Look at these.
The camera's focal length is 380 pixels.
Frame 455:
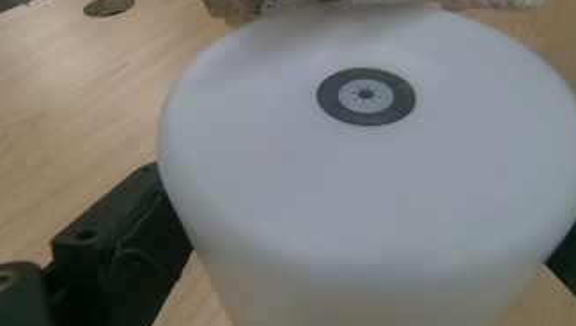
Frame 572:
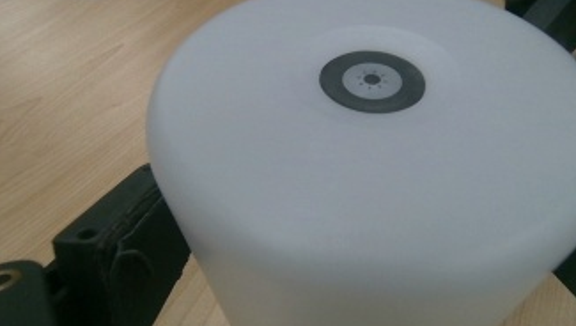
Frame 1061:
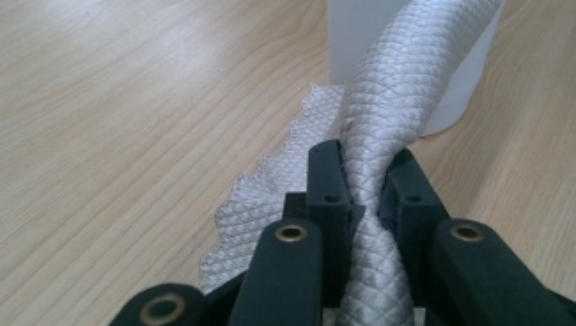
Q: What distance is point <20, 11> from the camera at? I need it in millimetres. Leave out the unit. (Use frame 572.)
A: 343
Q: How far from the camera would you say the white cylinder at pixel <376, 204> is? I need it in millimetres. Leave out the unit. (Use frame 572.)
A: 46
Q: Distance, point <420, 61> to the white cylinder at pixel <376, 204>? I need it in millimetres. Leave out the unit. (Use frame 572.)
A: 31
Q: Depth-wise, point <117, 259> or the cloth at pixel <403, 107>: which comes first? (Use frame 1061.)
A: cloth at pixel <403, 107>
